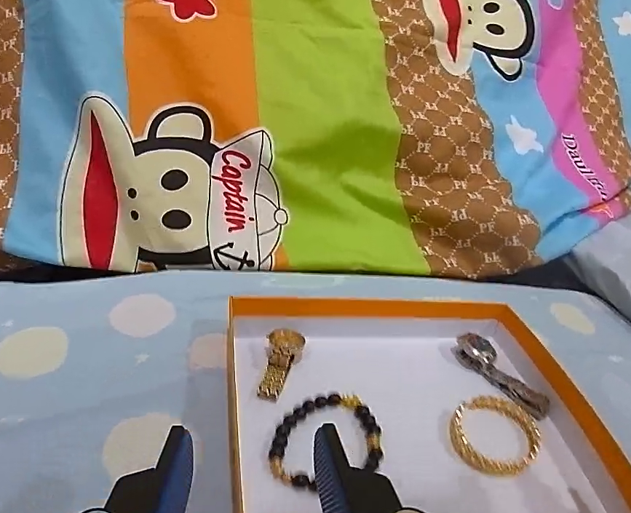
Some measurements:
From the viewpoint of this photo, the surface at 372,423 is 22.3 centimeters away.
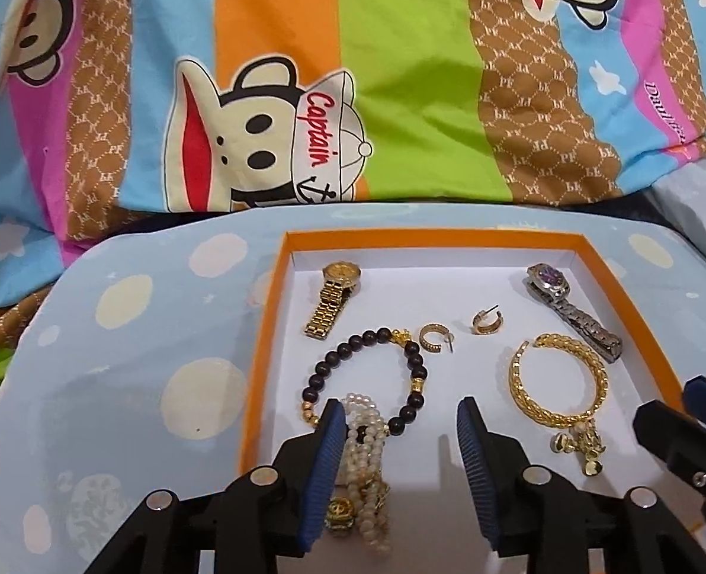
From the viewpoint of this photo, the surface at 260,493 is 6.8 centimeters away.
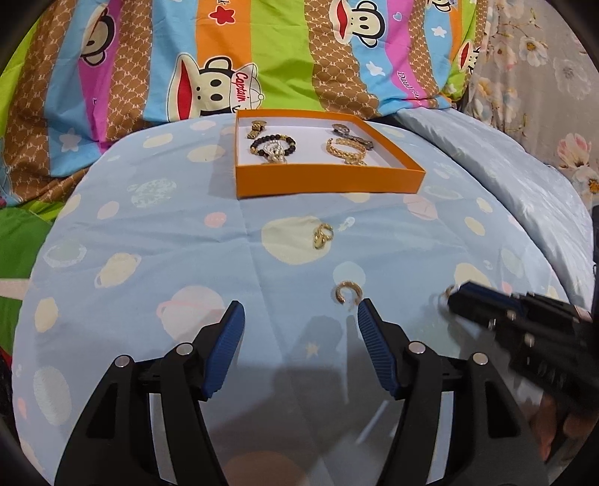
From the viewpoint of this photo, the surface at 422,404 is 4.6 centimeters away.
